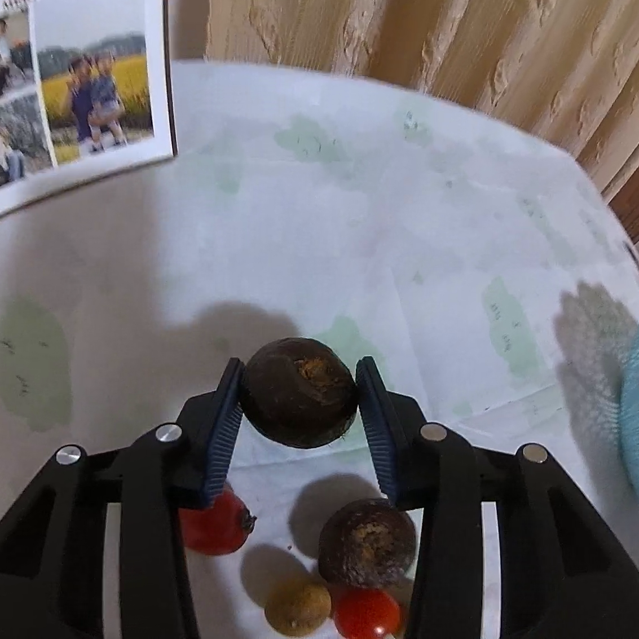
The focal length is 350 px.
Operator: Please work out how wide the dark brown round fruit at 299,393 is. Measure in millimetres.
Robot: 37 millimeters
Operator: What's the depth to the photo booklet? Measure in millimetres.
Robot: 133 millimeters
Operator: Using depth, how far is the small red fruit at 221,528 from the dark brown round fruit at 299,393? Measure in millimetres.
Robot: 57 millimeters
